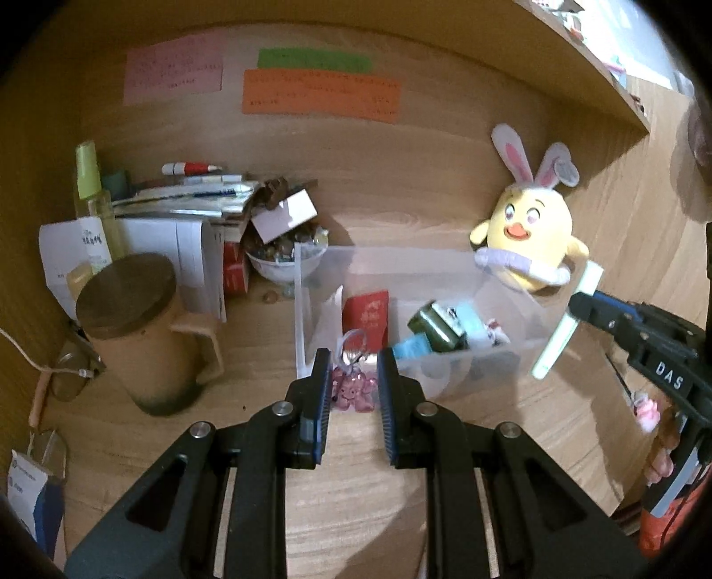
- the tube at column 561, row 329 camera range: 6 inches
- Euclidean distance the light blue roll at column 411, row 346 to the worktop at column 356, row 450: 4 inches
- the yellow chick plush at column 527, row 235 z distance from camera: 14 inches
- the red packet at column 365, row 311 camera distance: 12 inches
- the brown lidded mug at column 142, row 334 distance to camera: 5 inches
